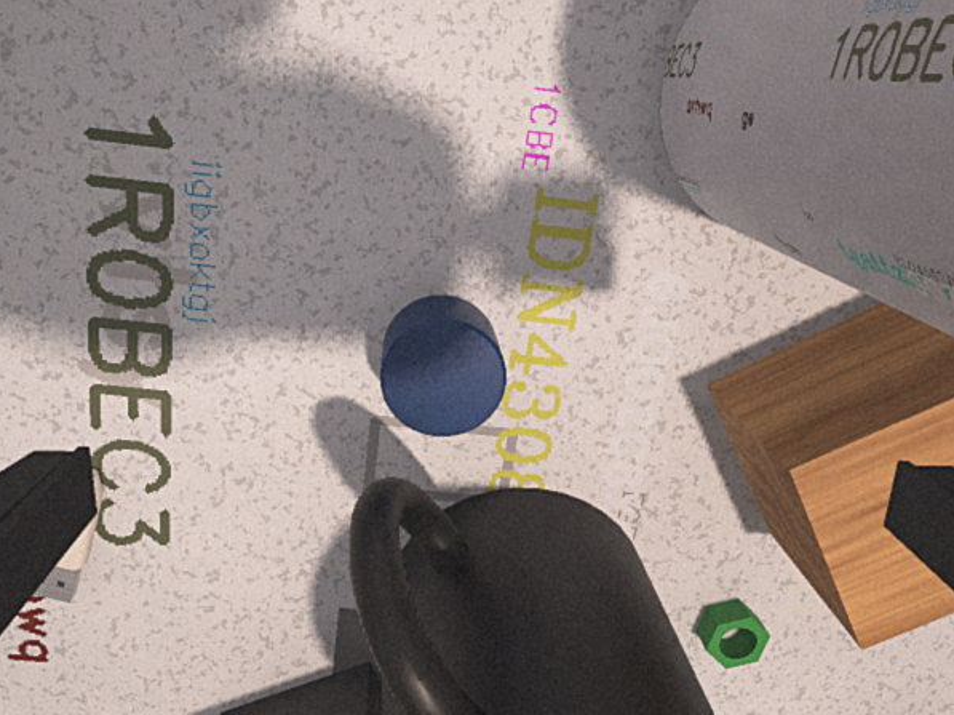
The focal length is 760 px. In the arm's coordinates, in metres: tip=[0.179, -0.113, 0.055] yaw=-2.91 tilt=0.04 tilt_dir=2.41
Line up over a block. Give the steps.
Block: at (879, 411)
Where the gripper would land: (453, 289)
Error right in the picture: about 0.087 m
Error up in the picture: about -0.014 m
Picture right, in the arm's axes = (cos(yaw), sin(yaw)) = (cos(-2.91), sin(-2.91)) = (-0.973, -0.230)
Picture up, in the arm's axes = (-sin(yaw), cos(yaw)) = (0.230, -0.973)
Move = error right * picture right + error up * picture up = 0.087 * (-0.973, -0.230) + (-0.014) * (0.230, -0.973) = (-0.088, -0.006) m
Goal = tip + move = (0.179, -0.113) + (-0.088, -0.006) = (0.091, -0.119) m
Distance to move = sqrt((-0.088)^2 + (-0.006)^2) = 0.088 m
Lined up to begin with (within 0.02 m)? 0.088 >= 0.02, so no
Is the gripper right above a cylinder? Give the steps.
Cylinder: at (441, 367)
Where the gripper would land: (453, 289)
Error right in the picture: about -0.003 m
Error up in the picture: about -0.013 m
Picture right, in the arm's axes = (cos(yaw), sin(yaw)) = (cos(-2.91), sin(-2.91)) = (-0.973, -0.230)
Picture up, in the arm's axes = (-sin(yaw), cos(yaw)) = (0.230, -0.973)
Move = error right * picture right + error up * picture up = -0.003 * (-0.973, -0.230) + (-0.013) * (0.230, -0.973) = (0.000, 0.013) m
Goal = tip + move = (0.179, -0.113) + (0.000, 0.013) = (0.179, -0.100) m
Distance to move = sqrt(0.000^2 + 0.013^2) = 0.013 m
Lined up (within 0.02 m)? 0.013 < 0.02, so yes
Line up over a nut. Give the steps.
Nut: at (737, 643)
Where the gripper would land: (453, 289)
Error right in the picture: about 0.086 m
Error up in the picture: about -0.106 m
Picture right, in the arm's axes = (cos(yaw), sin(yaw)) = (cos(-2.91), sin(-2.91)) = (-0.973, -0.230)
Picture up, in the arm's axes = (-sin(yaw), cos(yaw)) = (0.230, -0.973)
Move = error right * picture right + error up * picture up = 0.086 * (-0.973, -0.230) + (-0.106) * (0.230, -0.973) = (-0.108, 0.083) m
Goal = tip + move = (0.179, -0.113) + (-0.108, 0.083) = (0.071, -0.030) m
Distance to move = sqrt((-0.108)^2 + 0.083^2) = 0.136 m
Lined up to begin with (within 0.02 m)? 0.136 >= 0.02, so no
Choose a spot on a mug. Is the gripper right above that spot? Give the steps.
Mug: at (512, 608)
Where the gripper would land: (453, 289)
Error right in the picture: about 0.011 m
Error up in the picture: about -0.057 m
Picture right, in the arm's axes = (cos(yaw), sin(yaw)) = (cos(-2.91), sin(-2.91)) = (-0.973, -0.230)
Picture up, in the arm's axes = (-sin(yaw), cos(yaw)) = (0.230, -0.973)
Move = error right * picture right + error up * picture up = 0.011 * (-0.973, -0.230) + (-0.057) * (0.230, -0.973) = (-0.024, 0.053) m
Goal = tip + move = (0.179, -0.113) + (-0.024, 0.053) = (0.155, -0.060) m
Distance to move = sqrt((-0.024)^2 + 0.053^2) = 0.058 m
Lined up (within 0.02 m)? 0.058 >= 0.02, so no
